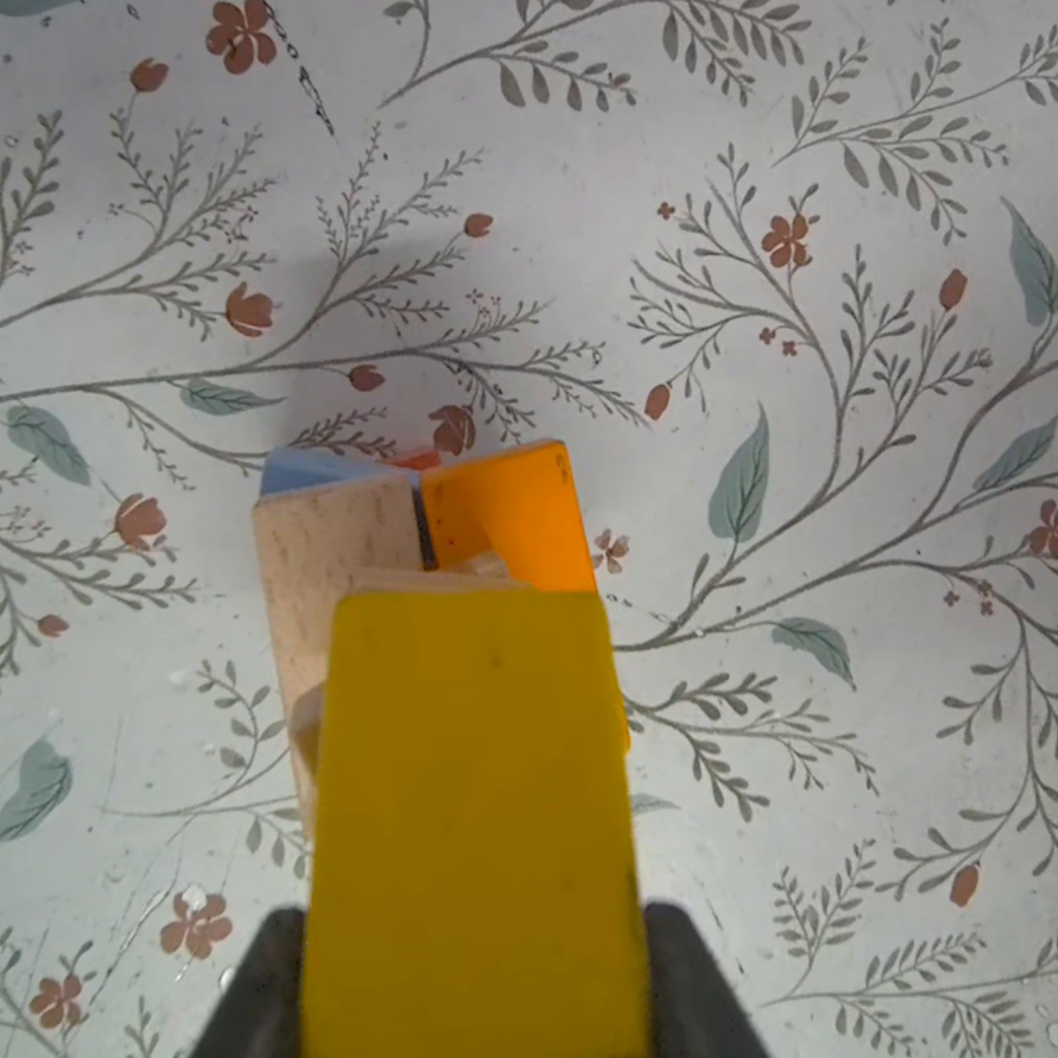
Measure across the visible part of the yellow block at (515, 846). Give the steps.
True size ≈ 2.9 cm
Endpoints: (315, 850), (632, 845)
Size in the image = √((632 − 315)² + (850 − 845)²) = 317 px
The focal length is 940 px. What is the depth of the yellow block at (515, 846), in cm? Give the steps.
Distance from the camera = focal length × true size ÷ size in the image = 940 × 2.9 ÷ 317 = 8.6 cm
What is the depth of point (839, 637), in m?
0.250
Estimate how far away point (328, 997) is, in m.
0.078
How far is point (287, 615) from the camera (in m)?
0.171
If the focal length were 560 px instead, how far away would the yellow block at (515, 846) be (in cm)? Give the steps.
Distance from the camera = focal length × true size ÷ size in the image = 560 × 2.9 ÷ 317 = 5.1 cm
